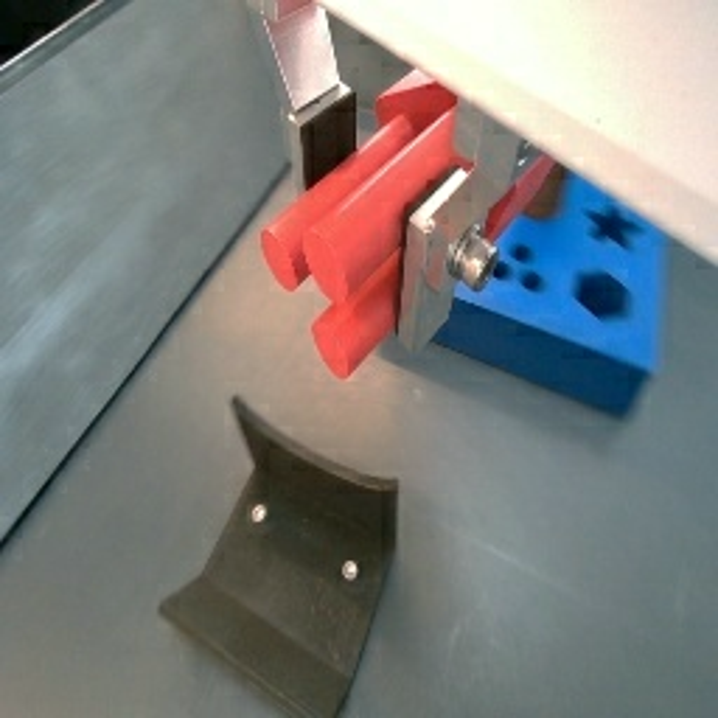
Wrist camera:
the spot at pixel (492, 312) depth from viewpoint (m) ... 0.351
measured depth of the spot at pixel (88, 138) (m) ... 0.416
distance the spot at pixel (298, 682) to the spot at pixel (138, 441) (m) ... 0.212
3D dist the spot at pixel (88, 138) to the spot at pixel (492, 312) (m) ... 0.393
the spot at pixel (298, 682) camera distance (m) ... 0.255
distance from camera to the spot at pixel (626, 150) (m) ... 0.064
